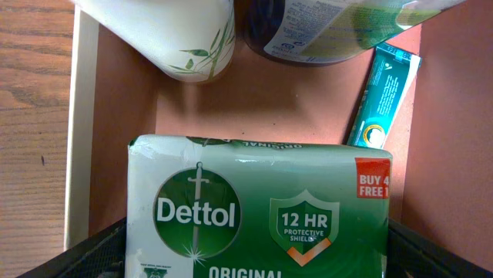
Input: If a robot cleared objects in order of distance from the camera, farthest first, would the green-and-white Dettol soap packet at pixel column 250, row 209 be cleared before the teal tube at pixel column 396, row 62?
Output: no
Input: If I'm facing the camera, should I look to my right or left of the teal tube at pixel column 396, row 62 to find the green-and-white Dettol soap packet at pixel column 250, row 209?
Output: right
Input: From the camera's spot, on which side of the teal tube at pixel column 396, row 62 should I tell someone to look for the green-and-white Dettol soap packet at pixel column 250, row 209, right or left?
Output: left
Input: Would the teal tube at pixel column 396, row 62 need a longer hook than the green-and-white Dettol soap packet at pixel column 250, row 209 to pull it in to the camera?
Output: yes
